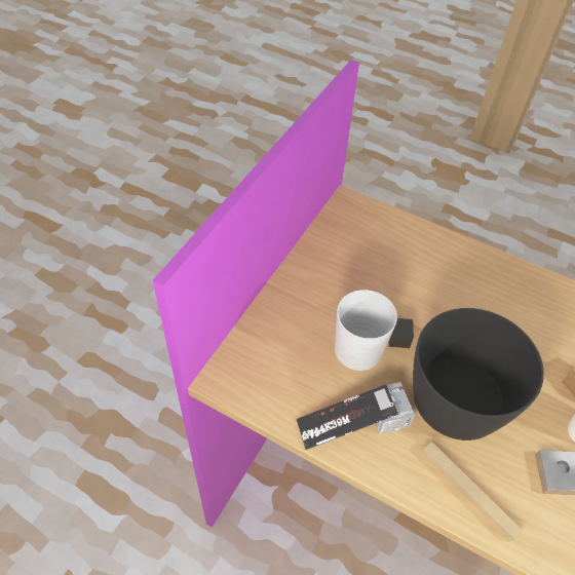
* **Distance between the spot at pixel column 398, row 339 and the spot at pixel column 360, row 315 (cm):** 8.8
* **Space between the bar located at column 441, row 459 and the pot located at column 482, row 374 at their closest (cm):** 2.9
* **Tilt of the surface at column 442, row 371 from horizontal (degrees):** 0
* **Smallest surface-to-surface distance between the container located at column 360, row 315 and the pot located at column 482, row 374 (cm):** 4.9
